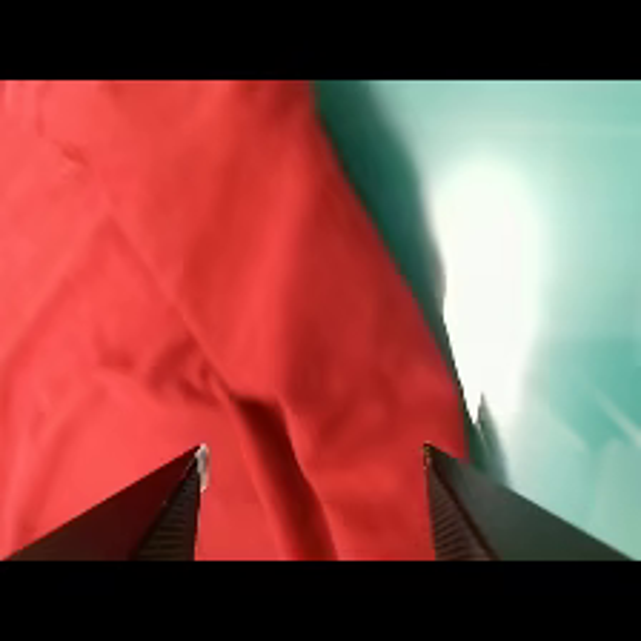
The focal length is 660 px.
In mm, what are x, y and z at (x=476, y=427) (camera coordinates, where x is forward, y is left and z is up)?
(228, -69, -25)

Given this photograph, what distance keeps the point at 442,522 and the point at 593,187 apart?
0.376ft

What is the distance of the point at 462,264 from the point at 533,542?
0.130 metres

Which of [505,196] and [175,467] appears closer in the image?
[175,467]

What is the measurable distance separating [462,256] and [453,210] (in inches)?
0.62

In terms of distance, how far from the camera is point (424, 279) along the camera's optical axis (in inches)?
9.11

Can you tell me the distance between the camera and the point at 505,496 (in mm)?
130

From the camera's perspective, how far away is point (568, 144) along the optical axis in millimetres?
198

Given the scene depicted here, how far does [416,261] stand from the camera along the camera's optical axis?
0.232 m

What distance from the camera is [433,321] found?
0.761ft

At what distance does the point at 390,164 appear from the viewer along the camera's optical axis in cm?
23.3

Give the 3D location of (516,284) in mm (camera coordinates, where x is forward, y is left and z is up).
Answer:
(213, -77, 23)

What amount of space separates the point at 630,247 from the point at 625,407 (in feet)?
0.158

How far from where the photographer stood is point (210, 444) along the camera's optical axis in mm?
295

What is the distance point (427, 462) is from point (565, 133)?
0.113 metres

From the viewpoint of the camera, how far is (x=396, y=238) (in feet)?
0.773

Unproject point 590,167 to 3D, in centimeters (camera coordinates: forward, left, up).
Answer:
(19.5, -9.3, 5.6)

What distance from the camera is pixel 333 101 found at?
9.56 inches

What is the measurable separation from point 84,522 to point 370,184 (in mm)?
165

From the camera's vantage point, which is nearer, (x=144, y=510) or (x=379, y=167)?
(x=144, y=510)

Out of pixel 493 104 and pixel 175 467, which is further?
pixel 493 104
